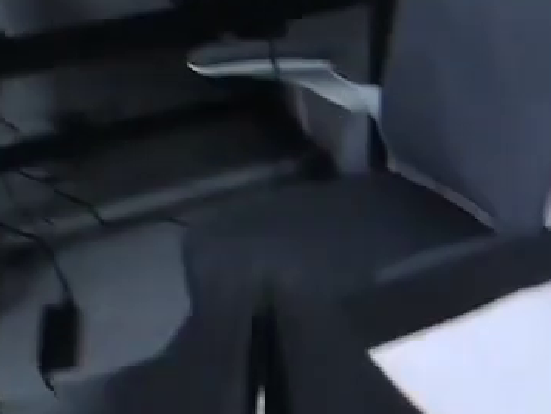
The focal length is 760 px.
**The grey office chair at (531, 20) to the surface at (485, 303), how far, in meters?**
Around 0.467 m.

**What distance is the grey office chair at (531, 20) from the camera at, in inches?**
The camera is 38.2 in from the grey office chair at (531, 20).

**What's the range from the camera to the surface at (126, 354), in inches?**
64.4 in or so.

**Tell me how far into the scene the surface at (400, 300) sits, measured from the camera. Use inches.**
That's 26.3 in.

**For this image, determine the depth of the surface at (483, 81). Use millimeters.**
Its depth is about 1065 mm.

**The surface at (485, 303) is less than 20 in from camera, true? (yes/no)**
No.

